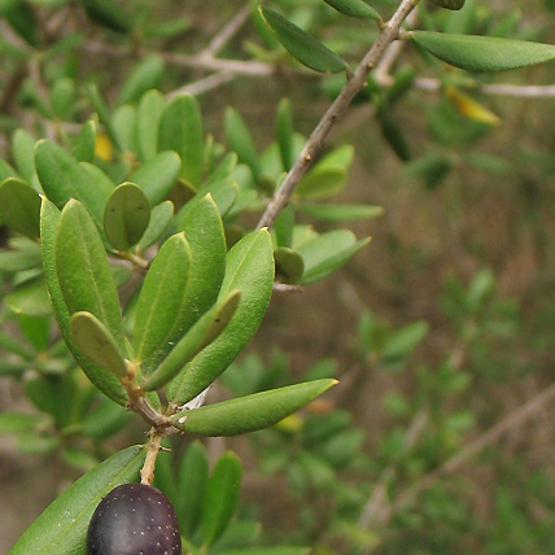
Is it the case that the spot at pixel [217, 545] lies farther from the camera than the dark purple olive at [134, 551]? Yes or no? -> Yes.
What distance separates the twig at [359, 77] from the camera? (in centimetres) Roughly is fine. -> 16 cm.
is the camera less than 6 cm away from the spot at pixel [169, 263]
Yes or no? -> No.
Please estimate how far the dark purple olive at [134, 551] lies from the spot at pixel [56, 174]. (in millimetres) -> 55 mm.
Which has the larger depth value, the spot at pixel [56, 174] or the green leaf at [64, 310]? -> The spot at pixel [56, 174].
